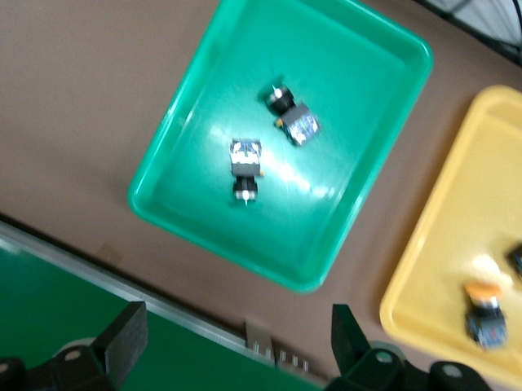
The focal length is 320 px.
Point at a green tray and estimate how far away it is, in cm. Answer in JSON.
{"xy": [357, 68], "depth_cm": 38.9}
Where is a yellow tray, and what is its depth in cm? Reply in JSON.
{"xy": [470, 223], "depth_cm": 41.1}
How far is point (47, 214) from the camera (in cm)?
37.7
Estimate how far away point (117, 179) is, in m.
0.38
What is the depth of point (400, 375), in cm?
9.7
